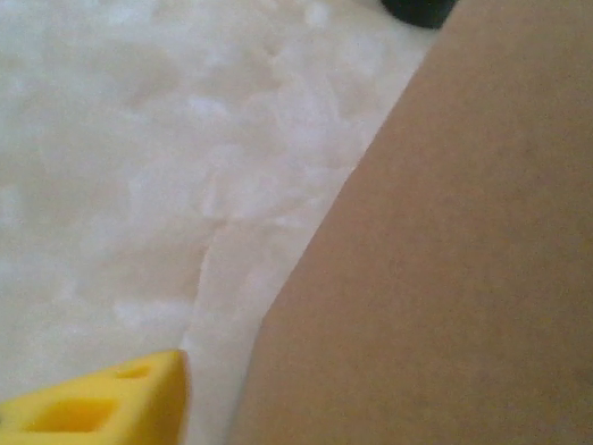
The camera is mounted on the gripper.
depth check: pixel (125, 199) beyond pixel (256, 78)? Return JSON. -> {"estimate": false}
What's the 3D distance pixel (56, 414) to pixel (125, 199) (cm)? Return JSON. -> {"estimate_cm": 10.0}
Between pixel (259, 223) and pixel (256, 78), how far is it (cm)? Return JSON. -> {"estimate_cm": 6.8}
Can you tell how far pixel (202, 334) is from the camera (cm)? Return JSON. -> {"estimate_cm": 15.1}
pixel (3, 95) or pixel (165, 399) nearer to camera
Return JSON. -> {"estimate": "pixel (165, 399)"}
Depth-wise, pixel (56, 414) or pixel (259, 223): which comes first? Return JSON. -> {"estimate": "pixel (56, 414)"}
